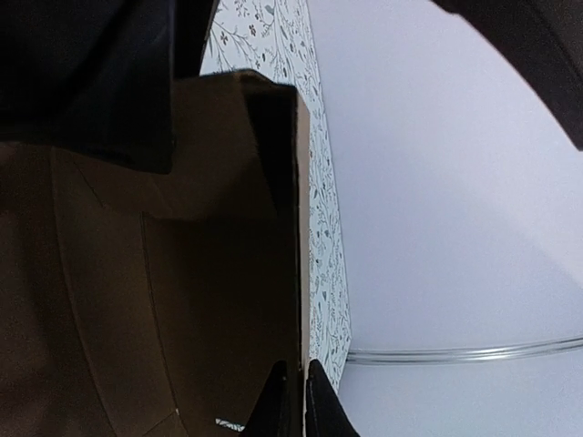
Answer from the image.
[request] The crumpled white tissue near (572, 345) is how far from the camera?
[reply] No crumpled white tissue visible
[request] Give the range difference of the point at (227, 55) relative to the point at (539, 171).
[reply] -261 mm
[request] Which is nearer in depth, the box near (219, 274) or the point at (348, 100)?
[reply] The box near (219, 274)
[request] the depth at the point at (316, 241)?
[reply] 520 mm
